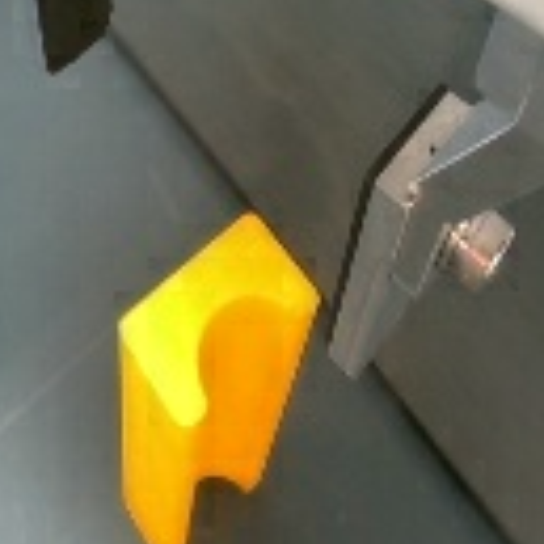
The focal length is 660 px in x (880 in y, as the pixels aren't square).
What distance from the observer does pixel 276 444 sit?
268mm

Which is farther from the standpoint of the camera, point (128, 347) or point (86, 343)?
point (86, 343)

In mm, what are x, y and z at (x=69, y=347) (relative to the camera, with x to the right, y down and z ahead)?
(-86, 24, 269)

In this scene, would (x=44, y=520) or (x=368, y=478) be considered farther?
(x=368, y=478)

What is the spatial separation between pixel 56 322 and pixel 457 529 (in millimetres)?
174

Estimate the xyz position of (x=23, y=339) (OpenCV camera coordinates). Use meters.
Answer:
(-0.105, 0.022, 0.267)

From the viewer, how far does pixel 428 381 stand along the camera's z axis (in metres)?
0.273

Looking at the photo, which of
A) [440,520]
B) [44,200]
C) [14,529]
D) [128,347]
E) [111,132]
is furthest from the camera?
[111,132]

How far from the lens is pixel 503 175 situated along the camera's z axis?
0.103 metres

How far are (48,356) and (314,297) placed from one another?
5.40 inches

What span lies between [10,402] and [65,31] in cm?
15.1

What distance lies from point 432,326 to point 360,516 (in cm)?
6.3

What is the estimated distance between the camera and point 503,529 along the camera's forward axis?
0.261 m

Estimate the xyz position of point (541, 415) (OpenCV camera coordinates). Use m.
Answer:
(0.097, 0.039, 0.255)

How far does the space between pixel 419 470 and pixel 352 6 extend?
0.146m

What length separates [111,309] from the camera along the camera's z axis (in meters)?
0.280

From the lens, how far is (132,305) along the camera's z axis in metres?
0.283

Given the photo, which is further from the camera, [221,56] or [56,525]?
[221,56]

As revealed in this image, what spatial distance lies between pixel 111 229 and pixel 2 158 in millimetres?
63

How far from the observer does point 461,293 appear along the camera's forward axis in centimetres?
26.7

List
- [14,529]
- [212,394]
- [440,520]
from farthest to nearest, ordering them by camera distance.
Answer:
[440,520] > [14,529] > [212,394]

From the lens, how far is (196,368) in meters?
0.164

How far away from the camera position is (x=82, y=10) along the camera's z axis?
14.2 centimetres
